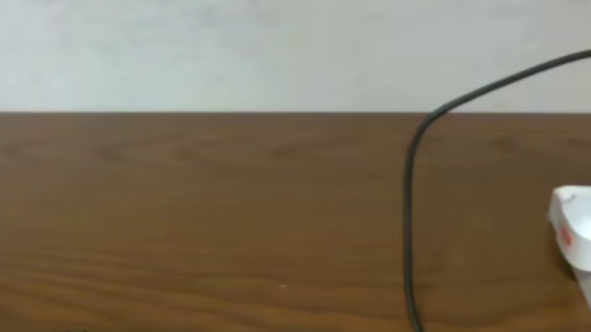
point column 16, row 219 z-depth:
19.0 inches
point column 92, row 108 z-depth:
26.9 inches
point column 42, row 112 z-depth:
27.7 inches
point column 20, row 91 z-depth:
27.1 inches
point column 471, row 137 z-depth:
20.6 inches
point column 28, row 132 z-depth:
26.2 inches
